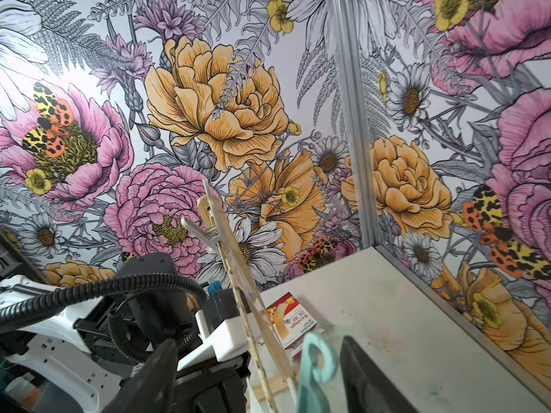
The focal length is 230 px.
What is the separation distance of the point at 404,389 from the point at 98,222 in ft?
2.637

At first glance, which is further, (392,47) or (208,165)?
(208,165)

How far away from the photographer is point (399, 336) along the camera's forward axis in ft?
1.747

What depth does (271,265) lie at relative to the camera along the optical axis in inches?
30.88

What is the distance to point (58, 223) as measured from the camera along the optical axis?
57.2 cm

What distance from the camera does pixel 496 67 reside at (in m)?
0.346

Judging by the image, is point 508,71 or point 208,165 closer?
point 508,71

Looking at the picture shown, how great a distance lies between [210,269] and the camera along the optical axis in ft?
2.401

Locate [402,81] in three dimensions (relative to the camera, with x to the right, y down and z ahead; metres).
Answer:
(0.252, -0.234, 0.499)

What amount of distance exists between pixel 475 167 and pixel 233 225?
0.553 m

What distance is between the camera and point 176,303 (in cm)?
24.4

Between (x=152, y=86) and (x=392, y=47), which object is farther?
(x=152, y=86)

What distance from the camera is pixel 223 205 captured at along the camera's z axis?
2.194ft

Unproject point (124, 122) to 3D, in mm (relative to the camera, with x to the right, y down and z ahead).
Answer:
(-365, -189, 535)

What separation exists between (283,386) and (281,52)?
715 mm

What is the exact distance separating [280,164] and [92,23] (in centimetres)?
50.6

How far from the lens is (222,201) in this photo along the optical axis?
66.4cm

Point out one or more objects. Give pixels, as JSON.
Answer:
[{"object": "light green-blue clothespin", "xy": [316, 358]}]
